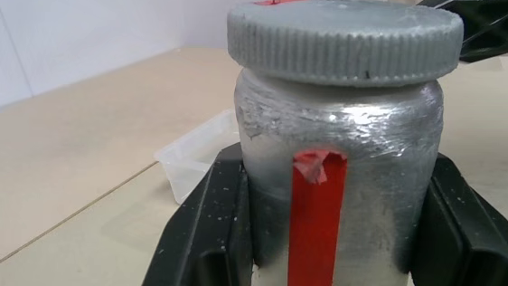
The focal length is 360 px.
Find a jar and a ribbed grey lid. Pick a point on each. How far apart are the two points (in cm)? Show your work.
Jar: at (338, 91), depth ≈ 5.9 cm
Ribbed grey lid: at (336, 42), depth ≈ 5.5 cm
Offset across the image ≈ 0.7 cm
Depth offset = 5.9 − 5.5 = 0.4 cm
Straight-line distance = √(offset across the image² + depth offset²) = √(0.7² + 0.4²) = 0.8 cm
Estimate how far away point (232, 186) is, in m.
0.070
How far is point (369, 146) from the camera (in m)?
0.060
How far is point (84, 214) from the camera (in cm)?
27.6
